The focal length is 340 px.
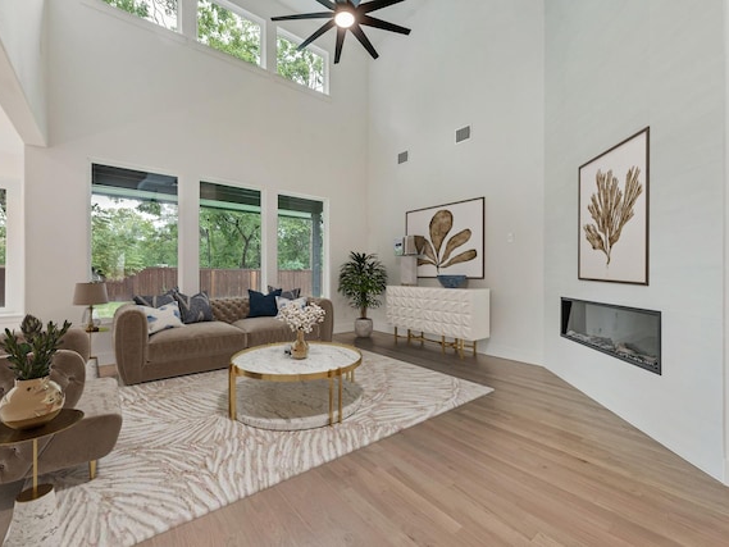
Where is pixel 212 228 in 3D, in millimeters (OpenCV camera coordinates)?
(-2391, -702, 5165)

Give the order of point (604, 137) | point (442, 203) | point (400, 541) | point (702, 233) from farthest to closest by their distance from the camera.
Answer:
point (442, 203) → point (604, 137) → point (702, 233) → point (400, 541)

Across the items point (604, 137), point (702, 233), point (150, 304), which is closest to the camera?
point (702, 233)

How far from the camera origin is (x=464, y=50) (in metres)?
5.31

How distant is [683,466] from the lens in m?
2.18

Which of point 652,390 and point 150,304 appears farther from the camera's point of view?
point 150,304

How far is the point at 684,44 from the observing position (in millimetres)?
2372

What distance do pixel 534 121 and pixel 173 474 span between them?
5255 millimetres

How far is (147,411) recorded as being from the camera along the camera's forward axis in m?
2.79

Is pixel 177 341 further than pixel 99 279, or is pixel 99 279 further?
pixel 99 279

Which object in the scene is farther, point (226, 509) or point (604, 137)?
point (604, 137)

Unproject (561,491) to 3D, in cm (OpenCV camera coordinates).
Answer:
(109, 121, 191)

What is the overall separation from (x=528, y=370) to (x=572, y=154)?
2.55 m

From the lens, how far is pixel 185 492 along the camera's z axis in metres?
1.79

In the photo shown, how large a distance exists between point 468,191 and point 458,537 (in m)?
4.59

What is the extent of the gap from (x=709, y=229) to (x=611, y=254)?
0.97 m

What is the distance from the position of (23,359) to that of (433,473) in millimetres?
2063

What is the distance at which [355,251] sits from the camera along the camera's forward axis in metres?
6.84

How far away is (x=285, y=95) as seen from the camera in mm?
5898

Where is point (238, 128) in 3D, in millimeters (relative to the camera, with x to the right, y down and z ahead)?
(-2042, -2344, 5366)

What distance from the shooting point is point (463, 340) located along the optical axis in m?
4.89

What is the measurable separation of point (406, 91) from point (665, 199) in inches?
192

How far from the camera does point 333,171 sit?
258 inches
